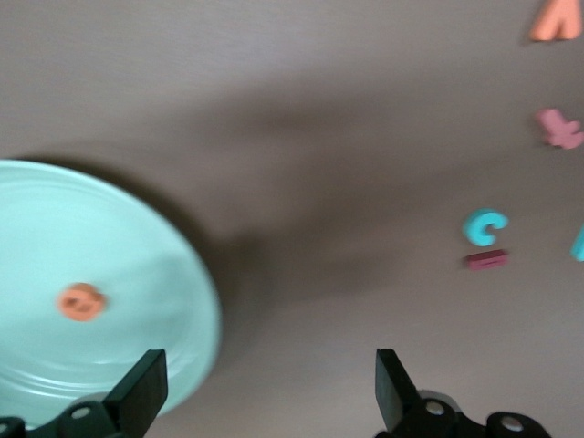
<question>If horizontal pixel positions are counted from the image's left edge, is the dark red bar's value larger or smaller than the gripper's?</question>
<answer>Larger</answer>
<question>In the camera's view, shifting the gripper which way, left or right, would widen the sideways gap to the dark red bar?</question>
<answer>Left</answer>
